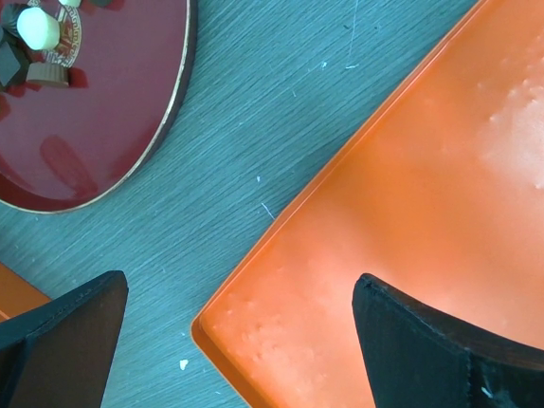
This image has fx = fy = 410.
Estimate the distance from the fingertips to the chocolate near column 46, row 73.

approx. 27.5 cm

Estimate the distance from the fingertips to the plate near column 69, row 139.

approx. 27.2 cm

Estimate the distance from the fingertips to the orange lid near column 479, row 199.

approx. 17.5 cm

